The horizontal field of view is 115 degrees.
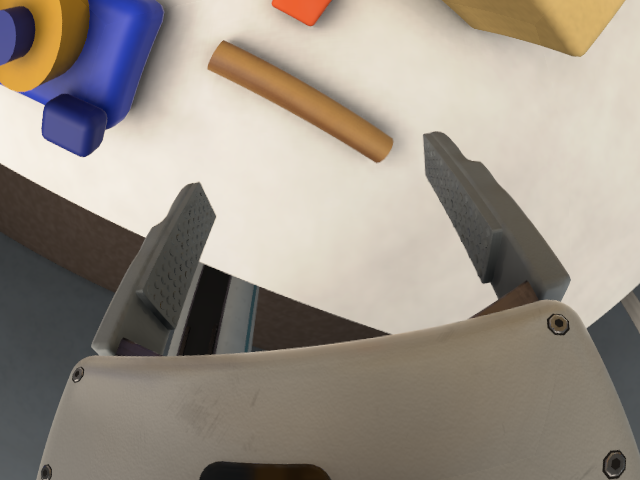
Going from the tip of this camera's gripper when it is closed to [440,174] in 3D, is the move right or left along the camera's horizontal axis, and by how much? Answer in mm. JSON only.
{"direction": "right", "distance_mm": 50}

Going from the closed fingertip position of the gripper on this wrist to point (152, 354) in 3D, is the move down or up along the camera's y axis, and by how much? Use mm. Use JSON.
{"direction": "down", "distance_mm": 60}

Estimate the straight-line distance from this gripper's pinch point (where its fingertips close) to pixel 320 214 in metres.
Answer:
0.222

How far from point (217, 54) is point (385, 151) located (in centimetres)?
17.2

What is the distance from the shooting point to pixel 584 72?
236 mm

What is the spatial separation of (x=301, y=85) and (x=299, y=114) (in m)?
0.026

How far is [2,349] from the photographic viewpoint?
3.164 feet

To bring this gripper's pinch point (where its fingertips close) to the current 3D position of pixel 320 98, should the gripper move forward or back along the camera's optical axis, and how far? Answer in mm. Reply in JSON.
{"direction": "forward", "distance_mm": 112}

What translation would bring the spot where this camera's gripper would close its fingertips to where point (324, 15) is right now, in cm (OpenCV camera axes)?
(0.8, -16.3, 8.2)

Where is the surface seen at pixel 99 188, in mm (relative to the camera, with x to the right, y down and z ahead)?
(-275, -64, 327)

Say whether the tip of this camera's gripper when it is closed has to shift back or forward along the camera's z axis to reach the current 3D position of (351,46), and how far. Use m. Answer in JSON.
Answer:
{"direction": "forward", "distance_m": 0.101}

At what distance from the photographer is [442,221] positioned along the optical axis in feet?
1.232

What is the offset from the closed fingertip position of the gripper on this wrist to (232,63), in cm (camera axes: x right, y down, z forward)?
(-6.8, -11.5, 8.2)

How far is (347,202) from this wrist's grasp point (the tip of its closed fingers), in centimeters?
21.5

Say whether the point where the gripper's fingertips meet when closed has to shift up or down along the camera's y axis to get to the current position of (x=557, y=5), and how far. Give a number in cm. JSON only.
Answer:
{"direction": "up", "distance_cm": 8.8}

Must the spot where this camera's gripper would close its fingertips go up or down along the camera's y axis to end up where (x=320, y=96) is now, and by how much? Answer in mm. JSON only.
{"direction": "up", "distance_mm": 94}

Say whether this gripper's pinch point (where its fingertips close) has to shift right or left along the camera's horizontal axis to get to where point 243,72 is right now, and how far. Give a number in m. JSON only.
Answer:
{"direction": "left", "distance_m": 0.059}

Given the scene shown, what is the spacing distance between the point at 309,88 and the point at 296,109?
2.2 centimetres

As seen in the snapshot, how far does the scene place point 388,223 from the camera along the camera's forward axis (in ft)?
1.234

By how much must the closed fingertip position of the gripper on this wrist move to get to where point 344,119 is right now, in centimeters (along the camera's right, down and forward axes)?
(2.5, -7.6, 12.1)
